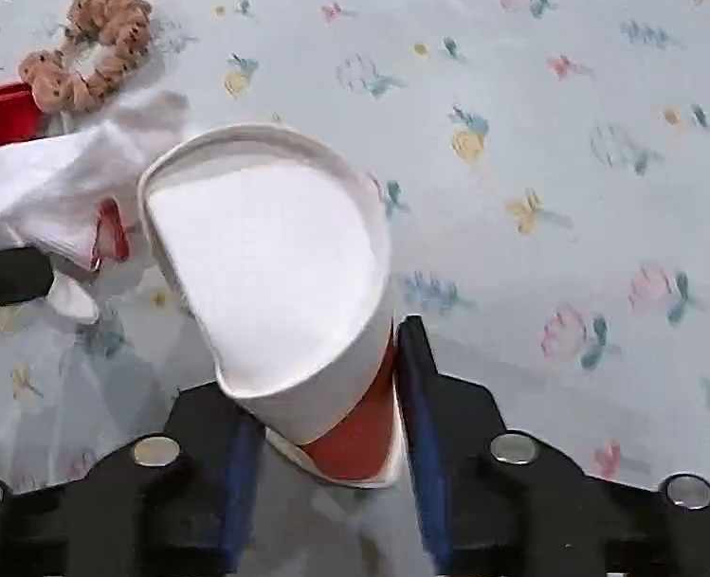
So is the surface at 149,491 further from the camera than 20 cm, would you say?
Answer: No.
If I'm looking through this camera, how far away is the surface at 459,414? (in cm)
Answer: The camera is 9.4 cm from the surface at 459,414.
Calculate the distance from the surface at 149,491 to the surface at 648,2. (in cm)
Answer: They're about 23.8 cm apart.
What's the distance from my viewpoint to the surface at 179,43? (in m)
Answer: The surface at 179,43 sits about 0.238 m away.
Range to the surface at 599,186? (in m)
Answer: I'd estimate 0.176 m.
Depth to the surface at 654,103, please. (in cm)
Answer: It's about 18.1 cm away.
